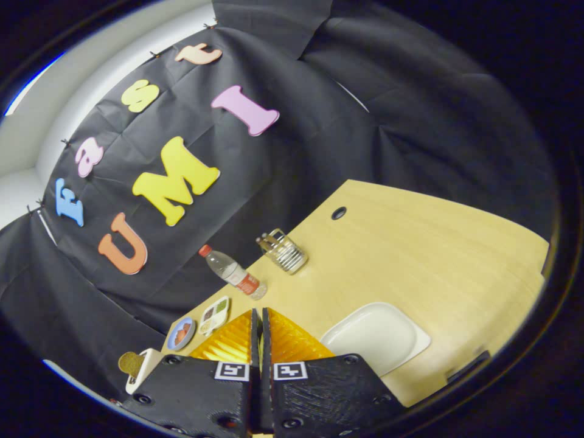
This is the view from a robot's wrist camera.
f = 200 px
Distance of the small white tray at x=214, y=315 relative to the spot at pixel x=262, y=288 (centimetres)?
25.4 centimetres

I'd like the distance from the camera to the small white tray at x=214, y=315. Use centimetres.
56.9 centimetres

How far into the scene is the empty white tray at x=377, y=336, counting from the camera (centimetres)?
20.7 centimetres

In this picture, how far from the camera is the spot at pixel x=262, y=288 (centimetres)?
51.2 centimetres

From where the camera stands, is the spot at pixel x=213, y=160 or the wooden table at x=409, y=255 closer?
The wooden table at x=409, y=255

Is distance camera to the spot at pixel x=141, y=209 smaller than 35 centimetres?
No

